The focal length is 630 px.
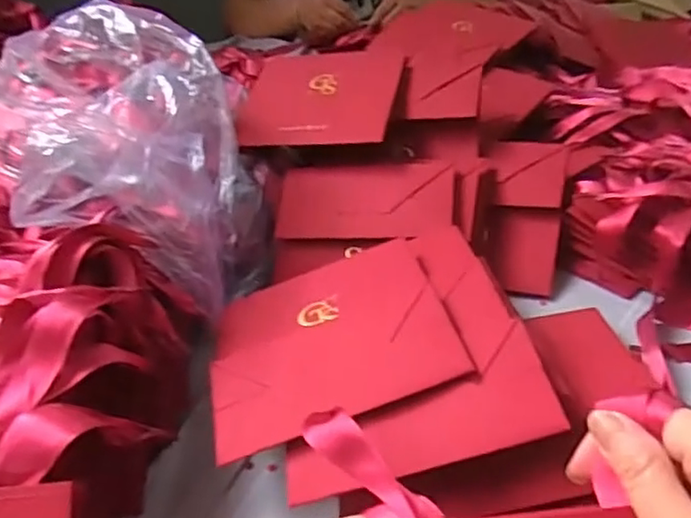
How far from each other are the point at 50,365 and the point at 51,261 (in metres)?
0.074

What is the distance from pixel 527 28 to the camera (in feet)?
2.272

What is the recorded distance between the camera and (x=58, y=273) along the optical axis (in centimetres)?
35.8

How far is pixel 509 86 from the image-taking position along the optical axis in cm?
63.0

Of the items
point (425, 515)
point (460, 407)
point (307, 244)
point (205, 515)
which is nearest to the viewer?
point (425, 515)

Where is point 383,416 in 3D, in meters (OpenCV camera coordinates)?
(0.019, 0.079, 0.315)

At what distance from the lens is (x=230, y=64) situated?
900mm

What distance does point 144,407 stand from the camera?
368 mm

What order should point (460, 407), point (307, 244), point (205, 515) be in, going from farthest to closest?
1. point (307, 244)
2. point (205, 515)
3. point (460, 407)

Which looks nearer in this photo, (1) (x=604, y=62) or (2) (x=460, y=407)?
(2) (x=460, y=407)

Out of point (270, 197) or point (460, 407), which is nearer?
point (460, 407)

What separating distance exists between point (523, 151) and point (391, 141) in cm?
11.5

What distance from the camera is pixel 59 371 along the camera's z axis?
0.313 meters

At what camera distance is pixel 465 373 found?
32.5 centimetres

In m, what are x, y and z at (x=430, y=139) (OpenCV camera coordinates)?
(0.074, -0.103, 0.543)

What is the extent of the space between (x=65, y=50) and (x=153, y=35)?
0.066m

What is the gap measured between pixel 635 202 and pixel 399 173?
18.2cm

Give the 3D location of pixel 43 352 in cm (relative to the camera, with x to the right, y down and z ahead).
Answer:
(-14.9, 4.6, 31.5)

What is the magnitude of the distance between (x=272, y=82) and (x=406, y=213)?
0.200 metres

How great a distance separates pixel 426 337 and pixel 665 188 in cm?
24.8

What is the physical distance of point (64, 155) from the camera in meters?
0.340

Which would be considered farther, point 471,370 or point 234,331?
point 234,331

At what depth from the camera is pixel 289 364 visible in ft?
1.182
